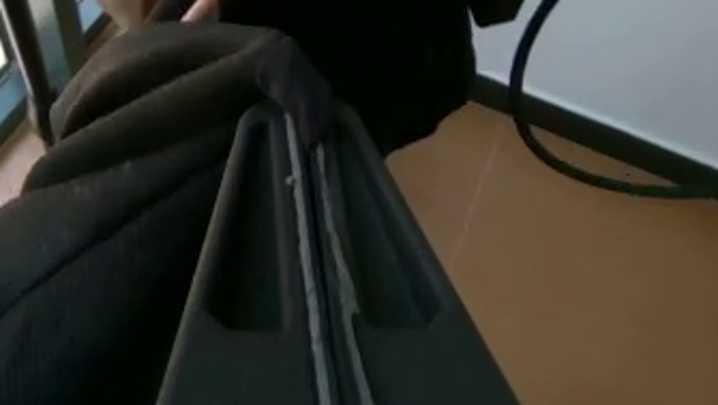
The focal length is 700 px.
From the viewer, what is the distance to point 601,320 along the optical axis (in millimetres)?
1419

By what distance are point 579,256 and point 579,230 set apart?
2.31 inches

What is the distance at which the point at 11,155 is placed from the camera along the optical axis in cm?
139.0

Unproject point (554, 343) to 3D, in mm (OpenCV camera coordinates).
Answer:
(350, 258, 1379)

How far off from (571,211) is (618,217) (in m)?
0.096

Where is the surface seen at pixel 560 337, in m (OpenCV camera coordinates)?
(0.364, 0.247, 1.389)

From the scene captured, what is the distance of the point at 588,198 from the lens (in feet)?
5.090

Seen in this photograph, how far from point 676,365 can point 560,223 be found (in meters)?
0.324

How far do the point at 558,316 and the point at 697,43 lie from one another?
0.553 m

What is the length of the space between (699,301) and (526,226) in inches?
13.47

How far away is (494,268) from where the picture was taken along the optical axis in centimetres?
144.0

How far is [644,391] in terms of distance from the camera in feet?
4.454

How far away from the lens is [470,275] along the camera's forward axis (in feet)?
4.655

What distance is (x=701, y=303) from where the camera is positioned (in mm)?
1466

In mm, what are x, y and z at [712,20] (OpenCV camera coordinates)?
(598, -317, 1278)

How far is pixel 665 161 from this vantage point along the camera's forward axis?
155.5cm

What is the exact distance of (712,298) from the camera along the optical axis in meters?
1.475
